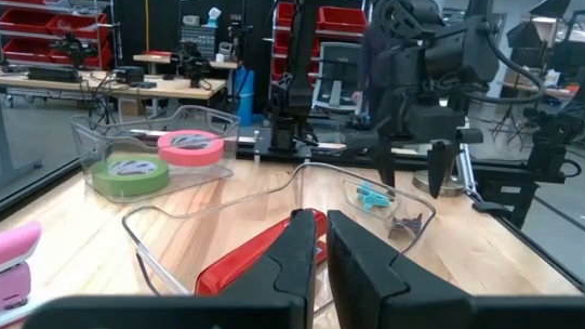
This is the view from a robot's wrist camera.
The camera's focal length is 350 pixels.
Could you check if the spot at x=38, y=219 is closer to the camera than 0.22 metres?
No.
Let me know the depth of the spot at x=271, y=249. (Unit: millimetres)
About 78 millimetres.
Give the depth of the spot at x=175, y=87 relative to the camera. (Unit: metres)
About 2.066 metres.
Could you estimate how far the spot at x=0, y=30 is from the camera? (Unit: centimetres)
About 369.4 centimetres.
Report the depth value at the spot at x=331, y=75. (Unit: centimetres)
About 336.2 centimetres.
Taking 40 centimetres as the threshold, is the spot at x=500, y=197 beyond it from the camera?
Yes.
